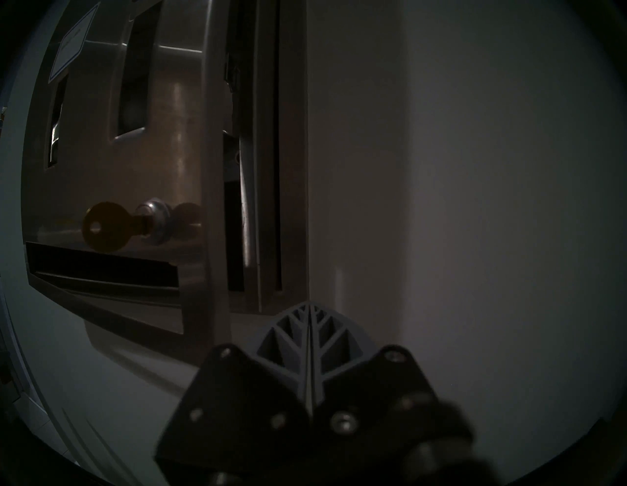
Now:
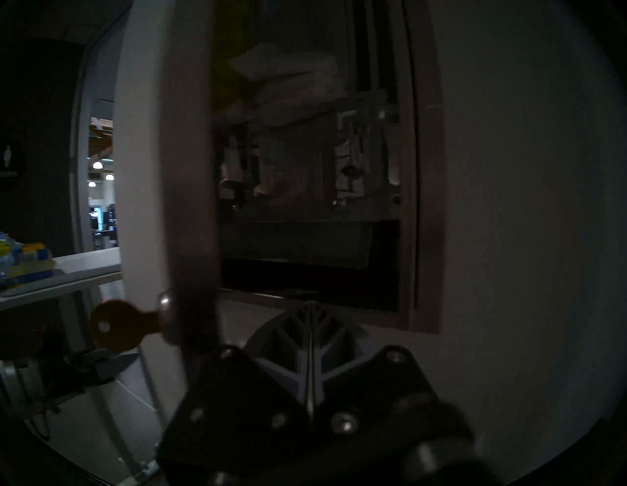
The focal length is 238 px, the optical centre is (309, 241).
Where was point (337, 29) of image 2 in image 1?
out of view
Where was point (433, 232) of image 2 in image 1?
[293, 200]
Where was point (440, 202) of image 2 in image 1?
[300, 166]
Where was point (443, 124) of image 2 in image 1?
[304, 81]
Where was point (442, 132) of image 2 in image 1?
[302, 89]
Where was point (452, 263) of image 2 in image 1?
[316, 235]
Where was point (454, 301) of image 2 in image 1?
[320, 277]
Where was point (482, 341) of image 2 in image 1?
[356, 322]
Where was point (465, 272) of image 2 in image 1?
[330, 245]
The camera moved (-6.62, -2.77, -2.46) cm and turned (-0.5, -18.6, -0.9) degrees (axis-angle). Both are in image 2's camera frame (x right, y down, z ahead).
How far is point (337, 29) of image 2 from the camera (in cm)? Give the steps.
In image 1: out of view, so can't triangulate
Depth by eye ≈ 21.0 cm
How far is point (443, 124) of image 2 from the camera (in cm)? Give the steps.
In image 1: (304, 81)
Lens distortion: too large to triangulate
Depth by eye ≈ 20.5 cm
